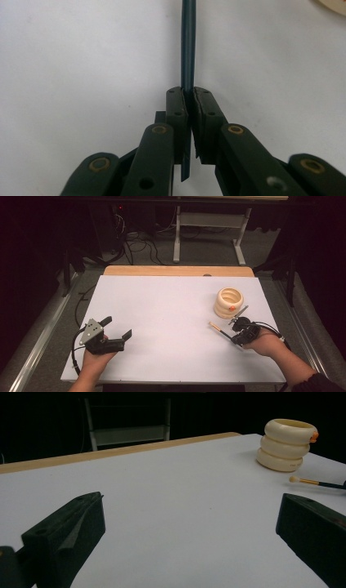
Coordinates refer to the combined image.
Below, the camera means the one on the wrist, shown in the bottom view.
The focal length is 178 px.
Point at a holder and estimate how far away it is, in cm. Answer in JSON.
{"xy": [285, 444], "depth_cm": 37.7}
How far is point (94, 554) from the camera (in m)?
0.20
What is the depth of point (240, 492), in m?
0.33
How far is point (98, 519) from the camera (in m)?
0.08
